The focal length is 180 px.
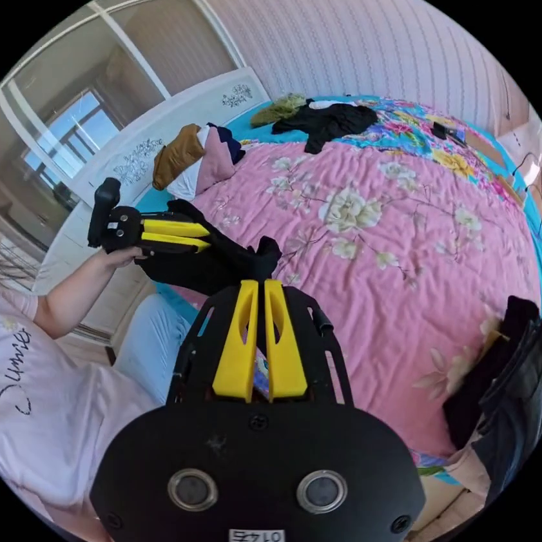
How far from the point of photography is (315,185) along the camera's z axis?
55.9 cm

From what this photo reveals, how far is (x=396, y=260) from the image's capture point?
13.92 inches

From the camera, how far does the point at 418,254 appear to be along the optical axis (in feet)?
1.131

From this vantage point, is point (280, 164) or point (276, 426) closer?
point (276, 426)

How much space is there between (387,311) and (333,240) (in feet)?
0.698

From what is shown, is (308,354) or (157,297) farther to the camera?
(157,297)

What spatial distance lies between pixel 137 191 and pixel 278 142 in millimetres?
1012

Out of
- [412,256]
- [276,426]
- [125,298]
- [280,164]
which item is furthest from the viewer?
[125,298]

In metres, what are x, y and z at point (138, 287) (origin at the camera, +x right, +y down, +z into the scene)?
(-1.278, 0.143, 1.449)

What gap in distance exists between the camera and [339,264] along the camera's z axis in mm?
396

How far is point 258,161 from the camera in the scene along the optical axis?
0.742 meters

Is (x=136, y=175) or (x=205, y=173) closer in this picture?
(x=205, y=173)

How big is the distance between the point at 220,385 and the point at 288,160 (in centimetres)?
80.7

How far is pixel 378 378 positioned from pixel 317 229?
376mm

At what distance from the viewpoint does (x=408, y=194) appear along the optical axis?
1.368ft

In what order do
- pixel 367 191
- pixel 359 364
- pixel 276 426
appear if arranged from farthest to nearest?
pixel 367 191, pixel 359 364, pixel 276 426

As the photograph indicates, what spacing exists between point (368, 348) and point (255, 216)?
19.10 inches

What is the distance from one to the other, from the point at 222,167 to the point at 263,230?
1.395 ft

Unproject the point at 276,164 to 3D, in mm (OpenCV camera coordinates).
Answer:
(30, -451, 689)

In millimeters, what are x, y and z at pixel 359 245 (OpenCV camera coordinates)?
(211, -61, 401)

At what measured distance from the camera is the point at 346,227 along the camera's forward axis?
44.2 cm

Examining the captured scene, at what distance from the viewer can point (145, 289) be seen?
1.481 metres

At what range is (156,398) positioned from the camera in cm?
34.0
